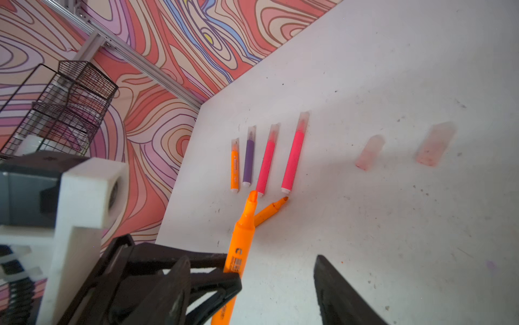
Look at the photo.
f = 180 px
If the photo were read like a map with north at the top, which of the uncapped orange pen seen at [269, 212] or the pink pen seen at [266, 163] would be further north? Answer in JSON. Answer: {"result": "the pink pen"}
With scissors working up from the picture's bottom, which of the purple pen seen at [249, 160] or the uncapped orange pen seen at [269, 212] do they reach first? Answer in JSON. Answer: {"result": "the uncapped orange pen"}
